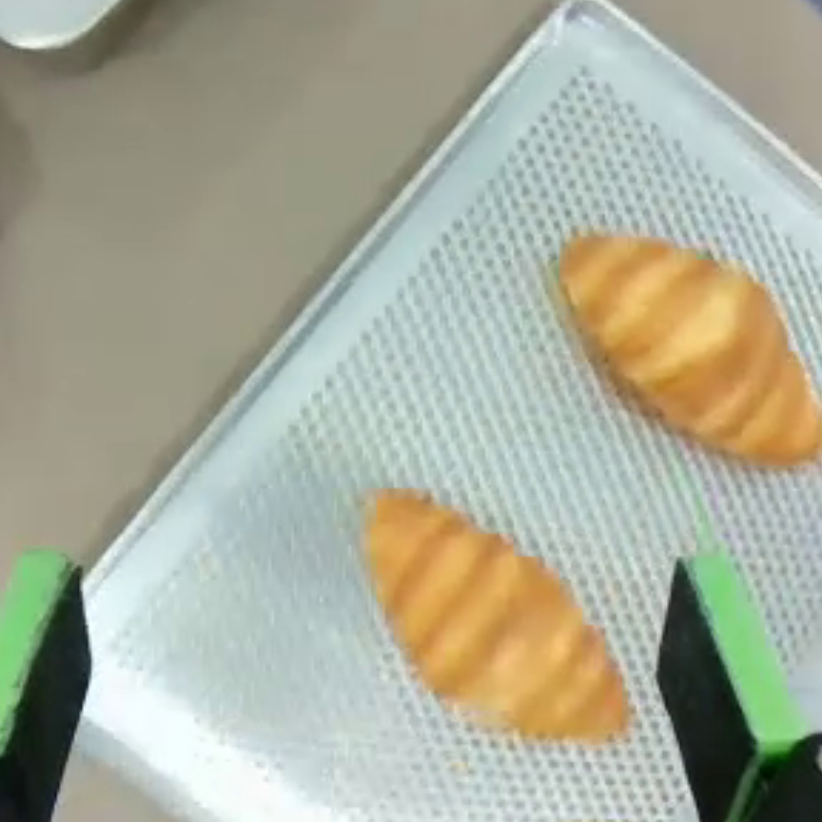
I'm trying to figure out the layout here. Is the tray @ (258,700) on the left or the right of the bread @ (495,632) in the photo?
Left
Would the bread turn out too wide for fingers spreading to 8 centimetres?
No
